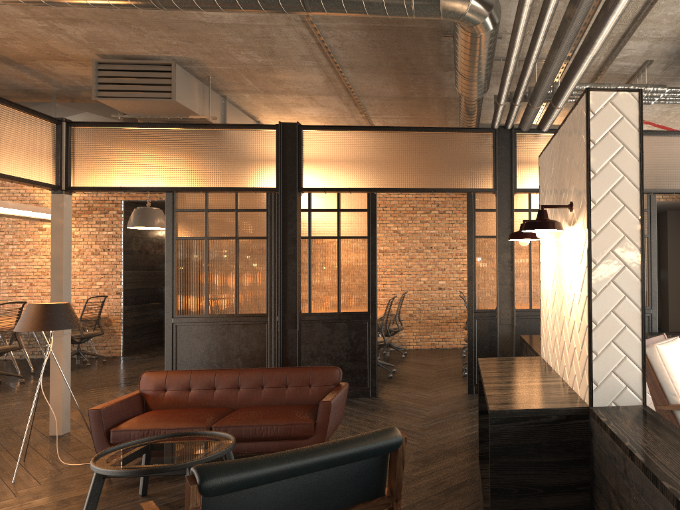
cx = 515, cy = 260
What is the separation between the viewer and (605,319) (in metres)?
2.23

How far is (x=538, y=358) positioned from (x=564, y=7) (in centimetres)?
228

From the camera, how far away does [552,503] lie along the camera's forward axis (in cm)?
220

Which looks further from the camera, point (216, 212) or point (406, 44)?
point (216, 212)

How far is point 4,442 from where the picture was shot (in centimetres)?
457

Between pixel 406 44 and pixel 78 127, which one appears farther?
pixel 78 127

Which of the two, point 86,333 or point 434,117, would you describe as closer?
point 434,117

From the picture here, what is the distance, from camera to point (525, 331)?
6295mm

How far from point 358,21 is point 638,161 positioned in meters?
2.53

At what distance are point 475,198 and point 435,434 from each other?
106 inches

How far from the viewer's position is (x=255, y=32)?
395 centimetres

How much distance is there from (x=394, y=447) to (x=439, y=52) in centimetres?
328

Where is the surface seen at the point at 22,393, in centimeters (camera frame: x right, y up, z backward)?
(-578, -156, -649)

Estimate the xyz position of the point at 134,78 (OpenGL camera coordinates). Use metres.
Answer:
(-3.13, 1.50, -4.54)

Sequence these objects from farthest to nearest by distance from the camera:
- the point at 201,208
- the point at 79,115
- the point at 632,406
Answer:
the point at 201,208, the point at 79,115, the point at 632,406

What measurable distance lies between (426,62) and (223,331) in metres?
3.68

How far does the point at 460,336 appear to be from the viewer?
9907 mm

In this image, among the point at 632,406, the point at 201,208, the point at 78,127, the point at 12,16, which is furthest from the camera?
the point at 201,208

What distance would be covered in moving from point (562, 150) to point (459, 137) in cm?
262

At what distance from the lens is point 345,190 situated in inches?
199

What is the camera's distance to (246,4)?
2841 millimetres

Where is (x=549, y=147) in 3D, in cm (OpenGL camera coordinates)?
(19, 65, -316)

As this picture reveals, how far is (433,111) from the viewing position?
19.5 ft
